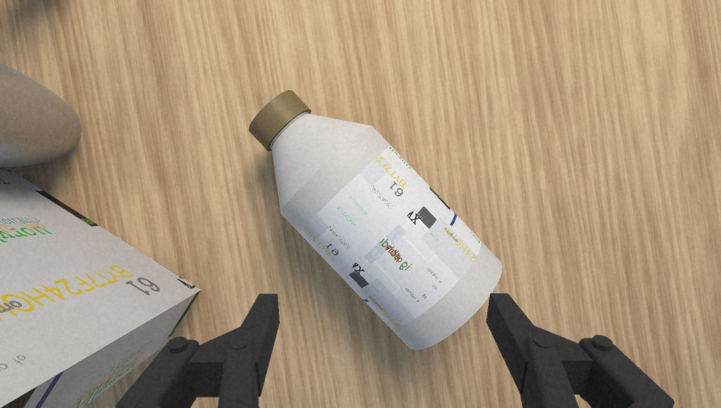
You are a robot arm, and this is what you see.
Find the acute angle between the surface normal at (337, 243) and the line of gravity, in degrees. 39 deg
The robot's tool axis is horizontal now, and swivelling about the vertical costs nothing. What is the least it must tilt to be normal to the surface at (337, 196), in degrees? 81 deg
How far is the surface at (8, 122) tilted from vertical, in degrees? 1 deg
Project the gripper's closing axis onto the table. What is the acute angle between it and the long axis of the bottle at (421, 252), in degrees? 46 deg
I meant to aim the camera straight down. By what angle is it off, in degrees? 1 deg
